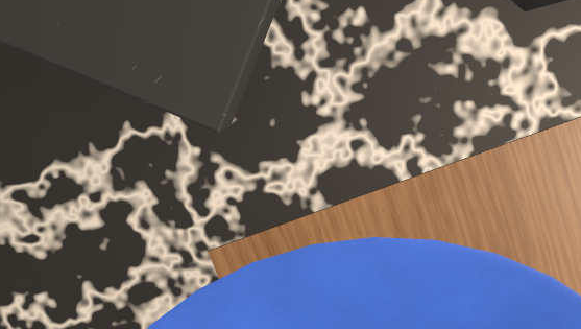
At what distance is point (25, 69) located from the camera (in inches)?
8.96

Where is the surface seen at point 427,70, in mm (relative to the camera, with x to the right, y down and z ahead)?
(49, -33, 225)

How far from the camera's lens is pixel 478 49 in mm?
223

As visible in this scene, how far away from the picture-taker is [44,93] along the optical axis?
22.9 centimetres

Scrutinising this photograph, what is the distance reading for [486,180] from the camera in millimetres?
229

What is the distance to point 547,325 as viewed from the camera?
8.56 inches

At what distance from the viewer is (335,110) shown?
0.746ft

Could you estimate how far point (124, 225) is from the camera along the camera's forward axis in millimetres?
235

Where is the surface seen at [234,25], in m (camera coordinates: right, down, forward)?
(-0.017, -0.041, 0.189)

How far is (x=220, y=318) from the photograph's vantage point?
21.9 cm

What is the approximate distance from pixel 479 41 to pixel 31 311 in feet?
0.639

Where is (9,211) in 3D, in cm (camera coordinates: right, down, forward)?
(-10.4, 1.8, 23.5)

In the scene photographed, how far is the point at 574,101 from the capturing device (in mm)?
225
